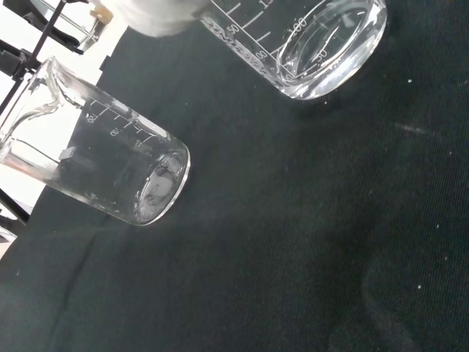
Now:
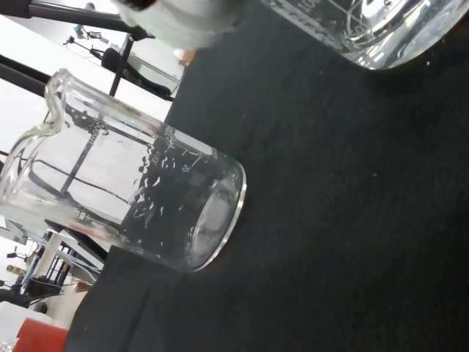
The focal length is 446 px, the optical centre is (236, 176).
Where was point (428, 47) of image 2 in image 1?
[327, 92]
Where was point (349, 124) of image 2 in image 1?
[273, 131]
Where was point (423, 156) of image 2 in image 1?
[316, 161]
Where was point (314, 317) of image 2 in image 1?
[242, 252]
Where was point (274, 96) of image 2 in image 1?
[215, 94]
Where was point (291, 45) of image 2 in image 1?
[231, 54]
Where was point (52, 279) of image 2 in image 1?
out of view
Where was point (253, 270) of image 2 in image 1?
[197, 224]
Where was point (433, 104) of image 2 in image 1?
[325, 130]
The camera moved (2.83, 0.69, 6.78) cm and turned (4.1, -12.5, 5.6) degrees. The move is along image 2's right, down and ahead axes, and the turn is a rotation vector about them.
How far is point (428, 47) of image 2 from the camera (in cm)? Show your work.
In image 1: (327, 92)
Lens distortion: small
Without the rotation = (327, 92) rotated by (-4.1, 12.5, -5.6) degrees = (425, 106)
Parallax in y = 106 - 47 = 59 px
Pixels from centre = 106 - 176 = -70 px
Depth = (focal length × move down - pixels from centre × move ahead) / parallax = (446 × 0.69 - (-70) × 6.78) / 59 = (307.74 - (-474.6)) / 59 = 782.34 / 59 = 13.3 cm
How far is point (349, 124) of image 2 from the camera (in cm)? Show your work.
In image 1: (273, 131)
Lens distortion: small
Without the rotation = (273, 131) rotated by (-4.1, 12.5, -5.6) degrees = (371, 154)
Parallax in y = 154 - 124 = 30 px
Pixels from centre = 154 - 176 = -22 px
Depth = (focal length × move down - pixels from centre × move ahead) / parallax = (446 × 0.69 - (-22) × 6.78) / 30 = (307.74 - (-149.16)) / 30 = 456.9 / 30 = 15.2 cm
